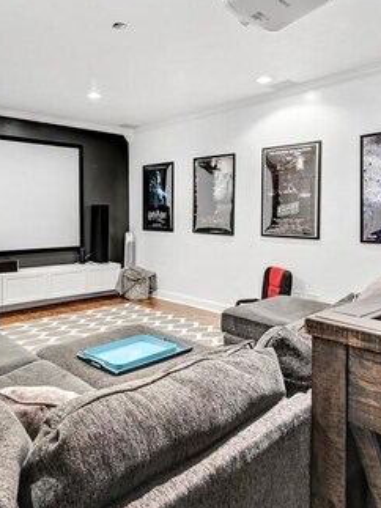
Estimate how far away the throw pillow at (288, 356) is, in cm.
143.2
